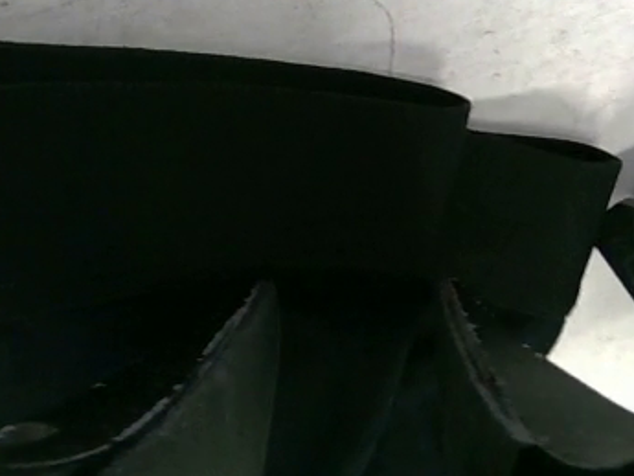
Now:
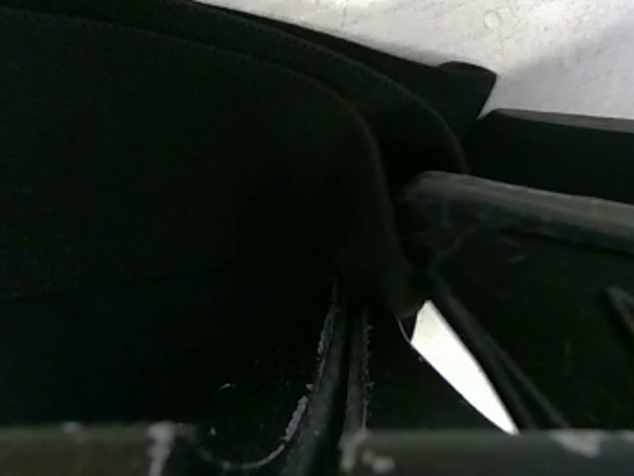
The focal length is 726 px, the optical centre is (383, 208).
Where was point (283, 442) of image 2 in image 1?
on the gripper
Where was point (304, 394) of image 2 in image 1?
on the gripper
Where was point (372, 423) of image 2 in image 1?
on the gripper
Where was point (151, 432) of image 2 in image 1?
on the gripper
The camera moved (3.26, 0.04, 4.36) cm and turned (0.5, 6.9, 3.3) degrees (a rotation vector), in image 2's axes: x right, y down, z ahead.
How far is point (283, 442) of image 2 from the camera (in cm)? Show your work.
Same point in image 1: it moves with the camera, so can't triangulate
Estimated depth ≈ 7.0 cm
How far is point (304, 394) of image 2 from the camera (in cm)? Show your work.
Same point in image 1: it moves with the camera, so can't triangulate
Estimated depth ≈ 8.7 cm
